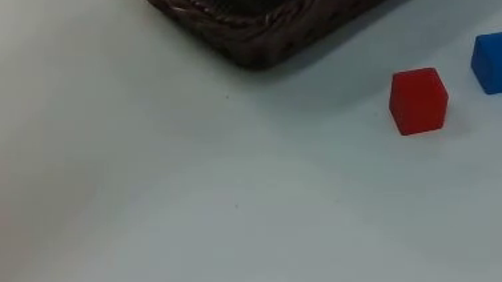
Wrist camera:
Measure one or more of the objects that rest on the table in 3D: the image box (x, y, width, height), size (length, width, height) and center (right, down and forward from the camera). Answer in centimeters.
- red cube: [389, 68, 60, 68]; [3.1, 3.0, 2.9]; [10.7, -2.4, 53.0] cm

